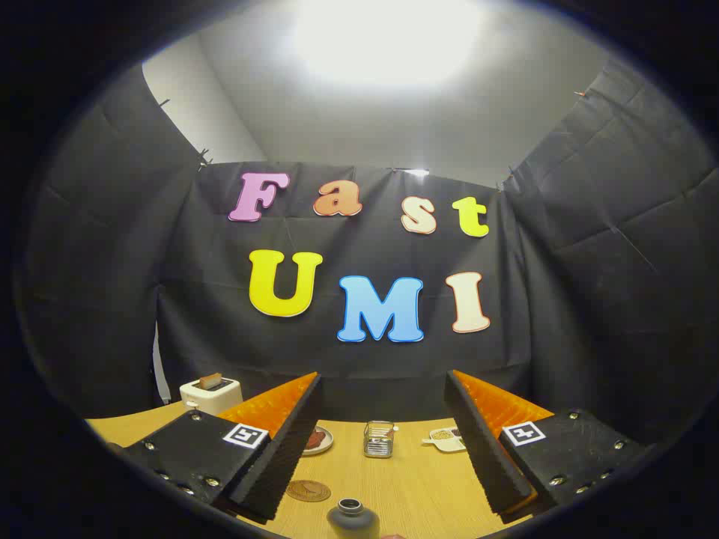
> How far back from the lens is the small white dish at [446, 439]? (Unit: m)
About 0.464 m
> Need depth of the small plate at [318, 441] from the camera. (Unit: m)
About 0.484 m
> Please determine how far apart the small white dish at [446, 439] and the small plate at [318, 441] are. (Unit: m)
About 0.340 m
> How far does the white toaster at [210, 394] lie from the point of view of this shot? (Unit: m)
About 0.485 m
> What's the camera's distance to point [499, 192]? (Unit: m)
About 1.021 m
